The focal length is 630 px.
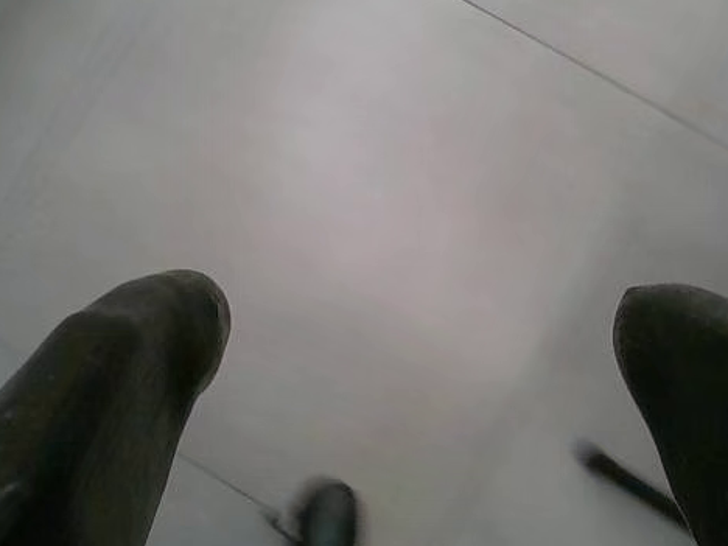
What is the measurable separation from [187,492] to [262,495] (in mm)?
76

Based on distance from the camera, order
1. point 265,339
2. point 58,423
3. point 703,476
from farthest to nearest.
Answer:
point 265,339 → point 703,476 → point 58,423

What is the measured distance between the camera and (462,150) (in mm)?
652

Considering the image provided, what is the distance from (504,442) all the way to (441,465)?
0.068m

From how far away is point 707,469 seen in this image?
80mm

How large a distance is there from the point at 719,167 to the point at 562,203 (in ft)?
0.565

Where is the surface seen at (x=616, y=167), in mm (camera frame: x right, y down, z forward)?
(262, -110, 655)

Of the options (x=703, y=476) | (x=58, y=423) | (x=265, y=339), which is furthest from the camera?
(x=265, y=339)

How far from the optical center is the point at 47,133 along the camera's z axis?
0.679m

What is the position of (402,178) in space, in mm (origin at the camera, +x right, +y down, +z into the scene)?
(39, -98, 649)

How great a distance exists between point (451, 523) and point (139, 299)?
614mm

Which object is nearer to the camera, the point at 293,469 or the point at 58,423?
the point at 58,423

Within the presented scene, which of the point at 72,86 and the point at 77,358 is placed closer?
the point at 77,358

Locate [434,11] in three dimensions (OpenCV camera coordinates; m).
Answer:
(0.075, -0.278, 0.664)

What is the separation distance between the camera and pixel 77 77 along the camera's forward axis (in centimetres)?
68.8

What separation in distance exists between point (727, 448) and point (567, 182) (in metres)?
0.610

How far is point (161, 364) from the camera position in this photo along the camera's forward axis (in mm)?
79

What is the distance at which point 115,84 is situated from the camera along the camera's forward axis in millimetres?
679

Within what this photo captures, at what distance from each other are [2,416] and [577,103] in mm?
678

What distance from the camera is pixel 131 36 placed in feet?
2.250

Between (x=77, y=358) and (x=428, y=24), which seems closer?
(x=77, y=358)

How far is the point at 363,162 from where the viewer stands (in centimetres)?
65.0

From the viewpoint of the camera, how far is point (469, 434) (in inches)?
25.08
